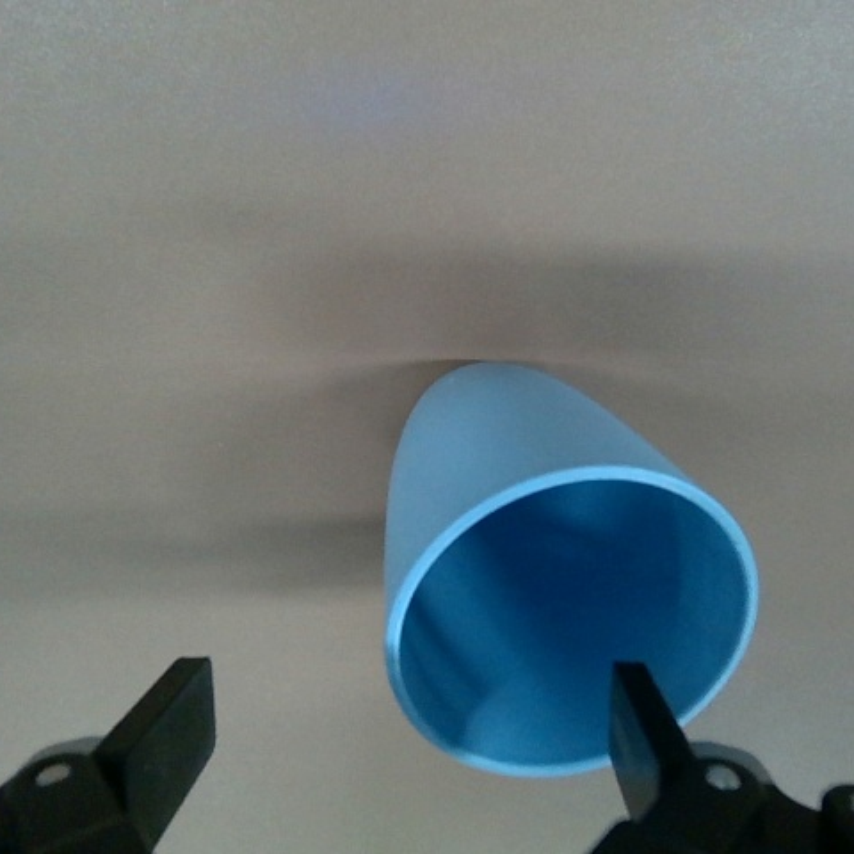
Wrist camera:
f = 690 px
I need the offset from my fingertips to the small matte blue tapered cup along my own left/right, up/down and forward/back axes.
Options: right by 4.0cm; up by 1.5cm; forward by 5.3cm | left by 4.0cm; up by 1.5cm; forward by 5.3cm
right by 4.0cm; up by 1.5cm; forward by 5.3cm

